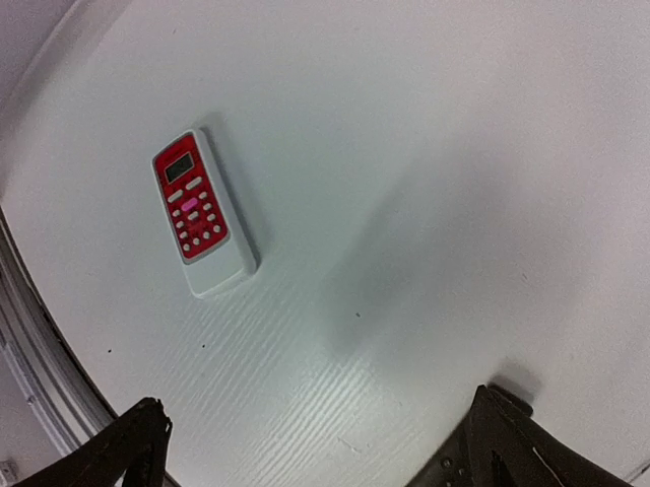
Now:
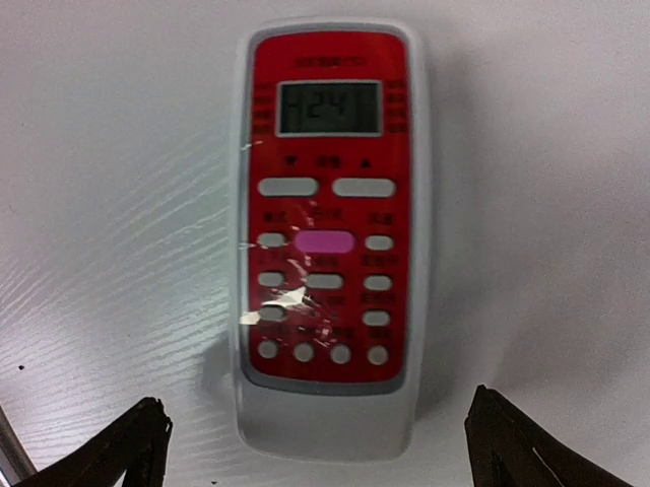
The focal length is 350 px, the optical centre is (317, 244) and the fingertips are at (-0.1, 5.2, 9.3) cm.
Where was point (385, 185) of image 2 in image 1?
[199, 178]
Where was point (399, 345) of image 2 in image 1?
[222, 222]
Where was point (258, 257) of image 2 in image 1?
[174, 220]
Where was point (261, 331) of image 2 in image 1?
[183, 242]
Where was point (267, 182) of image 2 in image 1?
[170, 197]
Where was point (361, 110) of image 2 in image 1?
[187, 162]
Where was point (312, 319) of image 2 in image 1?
[195, 229]
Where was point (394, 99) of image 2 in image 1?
[194, 153]
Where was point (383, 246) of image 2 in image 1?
[204, 195]
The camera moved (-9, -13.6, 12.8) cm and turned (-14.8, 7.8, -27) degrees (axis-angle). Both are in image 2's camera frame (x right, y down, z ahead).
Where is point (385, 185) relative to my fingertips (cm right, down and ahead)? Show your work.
Same point in image 1: (199, 178)
Lens distortion: too large to triangulate
Depth ~ 8.4 cm
Right of the camera = (x - centre x) * depth / focal length = (385 - 317) * 8.4 / 350 = 1.6 cm
Down from the camera = (y - centre y) * depth / focal length = (185 - 244) * 8.4 / 350 = -1.4 cm
Offset = (right, down, depth) - fingertips = (1.6, -1.4, 8.4) - (-0.1, 5.2, 9.3) = (1.7, -6.6, -0.9) cm
Between the fingers? no
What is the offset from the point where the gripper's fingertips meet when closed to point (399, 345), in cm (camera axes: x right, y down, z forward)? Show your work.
Same point in image 1: (222, 222)
Lens distortion: small
Without the rotation = (222, 222) rotated by (14.8, -7.8, 27) degrees = (207, 69)
Disparity in y = 69 - 345 = -276 px
Pixels from centre = 69 - 244 = -175 px
Depth = (focal length * move down - pixels from centre * move ahead) / disparity = (350 * (-13.6) - (-175) * 12.8) / (-276) = (-4760 - (-2240)) / (-276) = -2520 / (-276) = 9.1 cm
Right of the camera ~ 2.2 cm
Down from the camera ~ 2.8 cm
Offset = (right, down, depth) - fingertips = (2.2, 2.8, 9.1) - (-0.1, 5.2, 9.3) = (2.3, -2.4, -0.2) cm
Between the fingers? no
